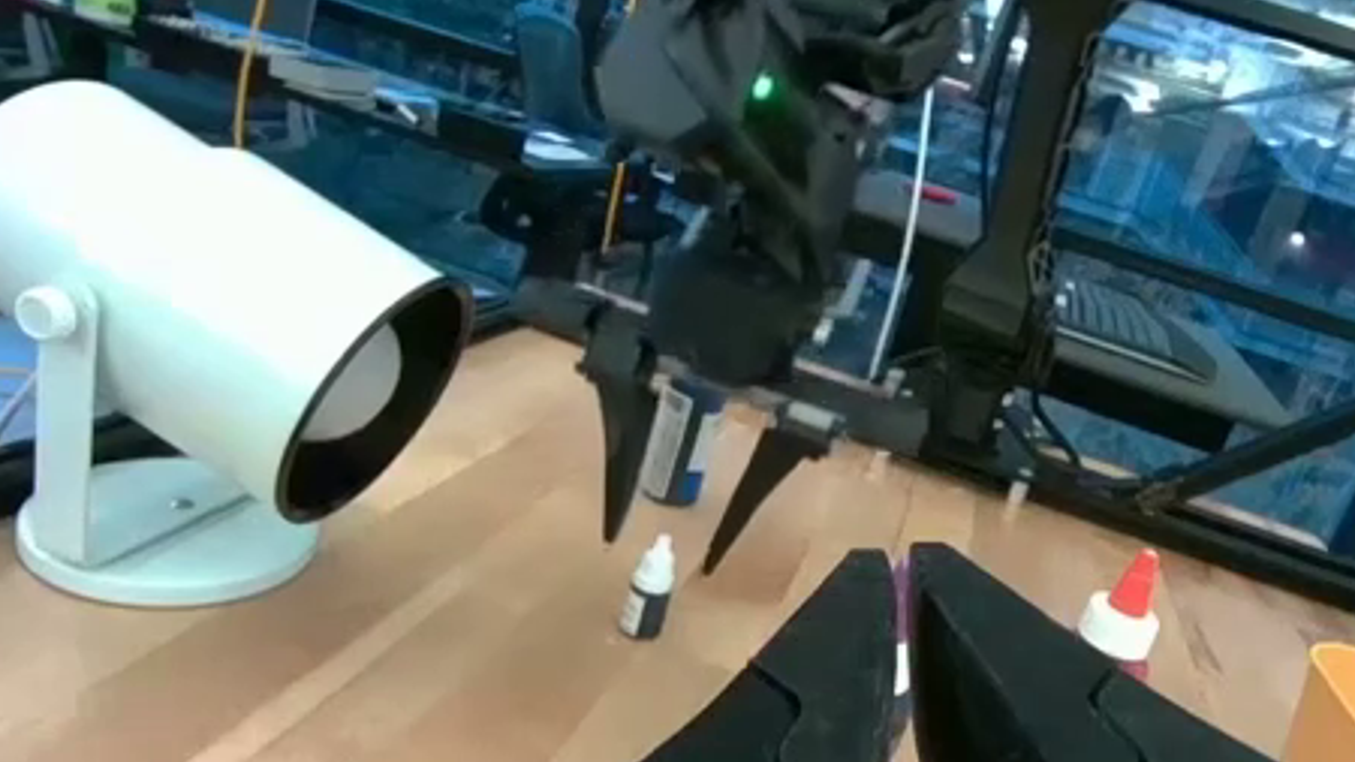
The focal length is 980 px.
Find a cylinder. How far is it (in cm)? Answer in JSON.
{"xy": [182, 311], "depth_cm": 31.5}
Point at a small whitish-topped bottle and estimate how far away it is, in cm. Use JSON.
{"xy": [645, 594], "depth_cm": 43.0}
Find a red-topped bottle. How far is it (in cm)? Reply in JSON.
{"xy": [1124, 606], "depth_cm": 36.9}
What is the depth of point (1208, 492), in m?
0.776
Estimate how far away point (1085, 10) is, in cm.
58.7
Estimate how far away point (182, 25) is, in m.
1.912
